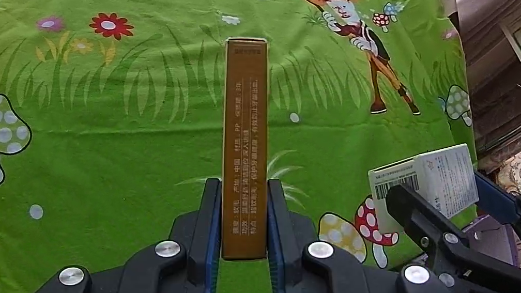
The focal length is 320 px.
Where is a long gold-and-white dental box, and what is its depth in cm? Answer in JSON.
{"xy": [245, 145], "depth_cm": 10.6}
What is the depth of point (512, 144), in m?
1.21
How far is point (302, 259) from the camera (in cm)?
7.5
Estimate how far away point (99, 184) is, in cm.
19.8
